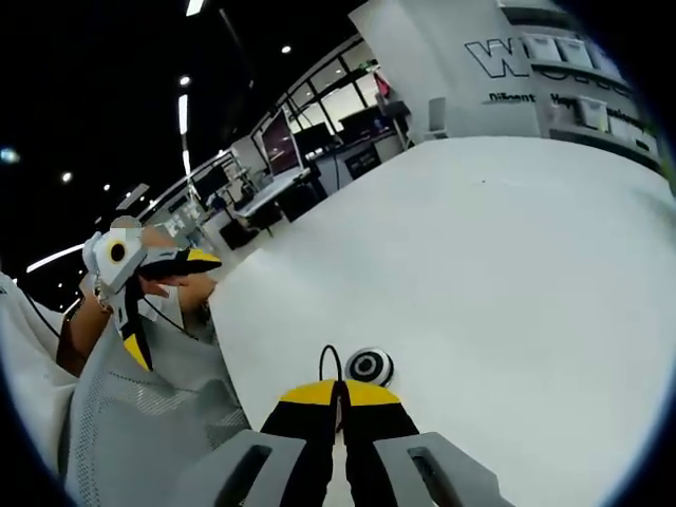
Tell me how far into the scene point 242,102 sits, measured from the camera. Answer in centimeters. Number only. Answer: 285.9
What is the true 3D distance from point 413,273 to point 308,273, in centimeters? Number only. Answer: 18.0
Could you estimate how much farther point 308,273 is from the camera than point 355,410, in centimeters? Number only. Answer: 30.6
